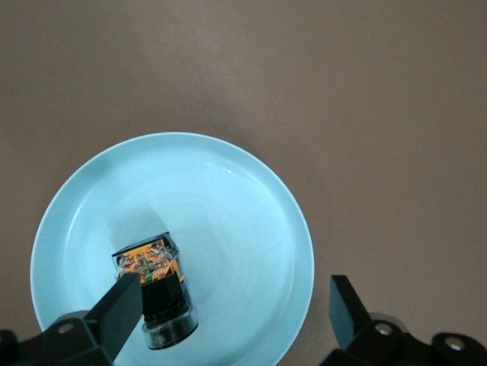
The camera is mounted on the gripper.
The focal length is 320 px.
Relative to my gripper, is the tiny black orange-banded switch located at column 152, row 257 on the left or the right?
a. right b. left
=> b
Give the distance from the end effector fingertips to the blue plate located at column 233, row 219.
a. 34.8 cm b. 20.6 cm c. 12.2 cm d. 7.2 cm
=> d
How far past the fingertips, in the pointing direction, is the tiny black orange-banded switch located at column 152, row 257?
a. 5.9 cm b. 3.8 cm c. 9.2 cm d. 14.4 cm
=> b
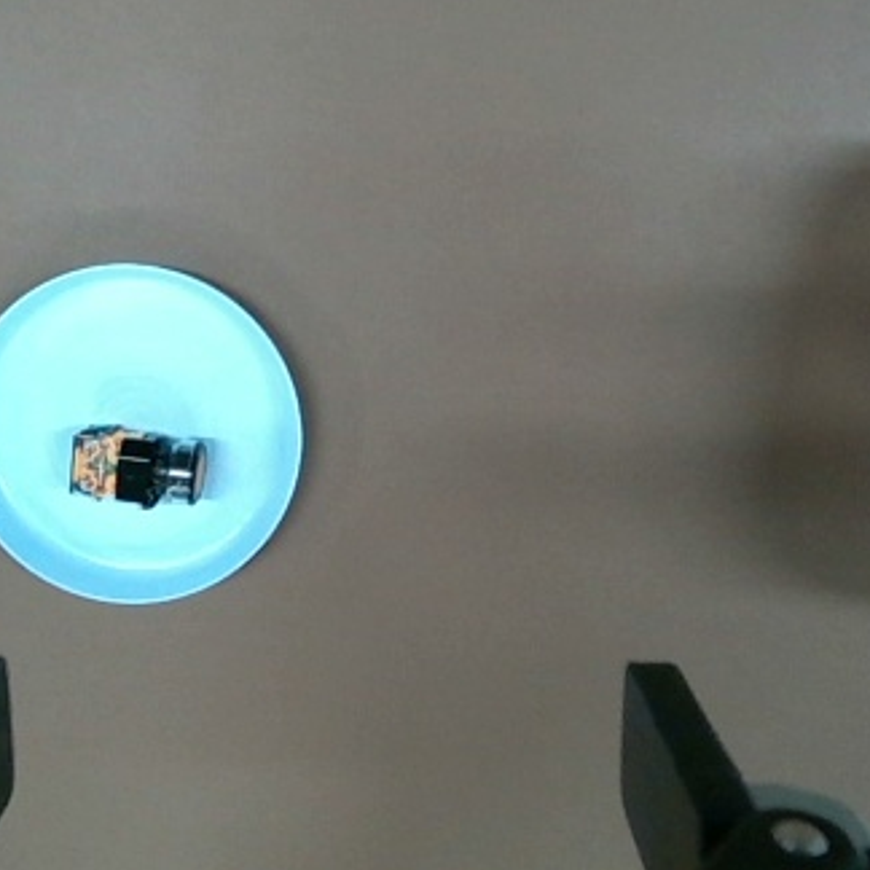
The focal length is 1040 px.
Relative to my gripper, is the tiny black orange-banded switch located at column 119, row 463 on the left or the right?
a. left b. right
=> a
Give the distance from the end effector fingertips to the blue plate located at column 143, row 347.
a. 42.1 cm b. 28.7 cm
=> a
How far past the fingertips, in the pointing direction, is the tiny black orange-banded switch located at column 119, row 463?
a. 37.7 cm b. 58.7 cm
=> a
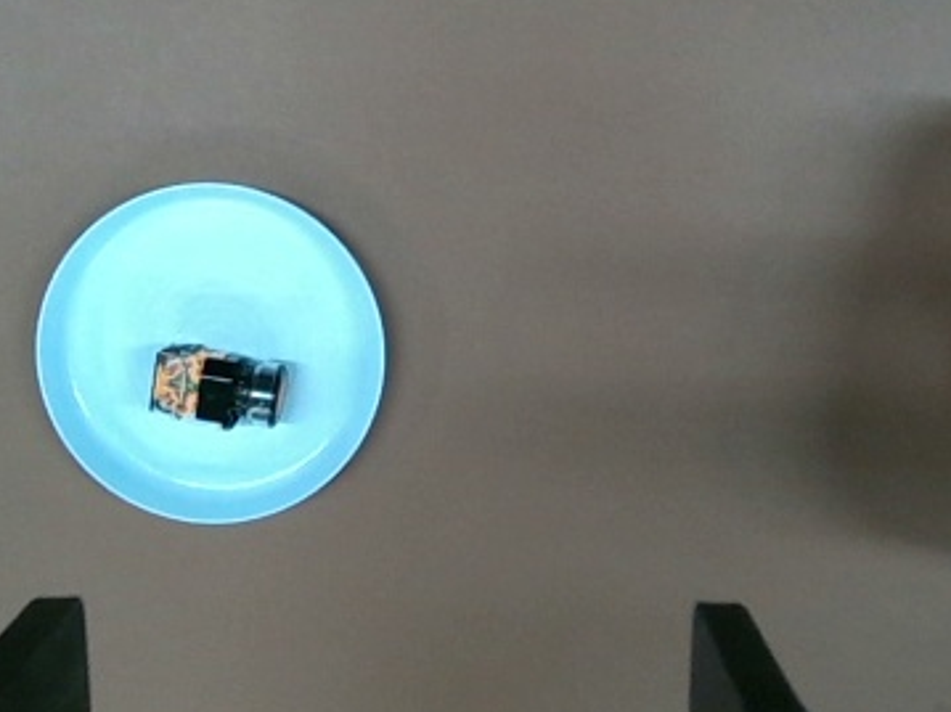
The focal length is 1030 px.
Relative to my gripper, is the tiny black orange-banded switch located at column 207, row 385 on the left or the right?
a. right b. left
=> b
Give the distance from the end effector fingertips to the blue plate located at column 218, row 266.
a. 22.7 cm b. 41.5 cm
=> b
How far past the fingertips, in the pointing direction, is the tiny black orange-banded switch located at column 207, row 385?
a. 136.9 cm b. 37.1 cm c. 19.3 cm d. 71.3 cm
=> b
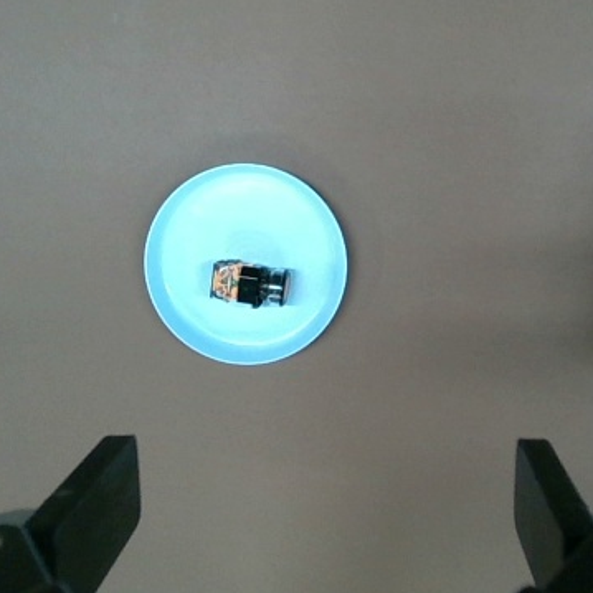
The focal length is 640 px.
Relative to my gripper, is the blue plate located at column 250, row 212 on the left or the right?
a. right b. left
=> b
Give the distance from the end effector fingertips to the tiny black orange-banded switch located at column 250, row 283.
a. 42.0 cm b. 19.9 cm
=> a
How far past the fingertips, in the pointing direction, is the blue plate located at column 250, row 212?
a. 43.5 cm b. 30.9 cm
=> a
